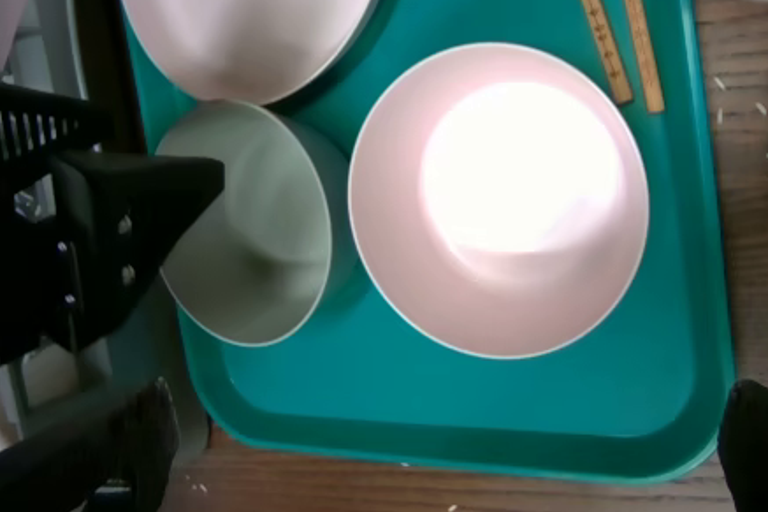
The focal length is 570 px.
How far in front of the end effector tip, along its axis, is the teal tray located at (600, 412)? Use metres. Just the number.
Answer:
0.120
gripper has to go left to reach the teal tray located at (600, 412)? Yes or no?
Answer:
no
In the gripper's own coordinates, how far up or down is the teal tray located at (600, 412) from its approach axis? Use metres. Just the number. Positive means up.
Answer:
-0.121
